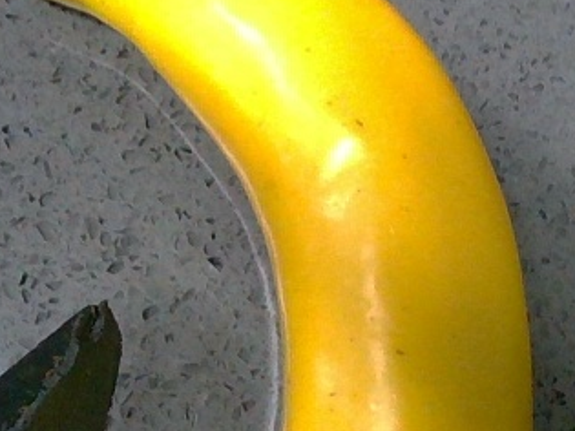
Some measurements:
* **banana pixel:** [367, 254]
* **camera depth of pixel [50, 220]:** 5.3 in
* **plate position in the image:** no plate visible
* **pixel [8, 265] depth estimate:** 5.2 in
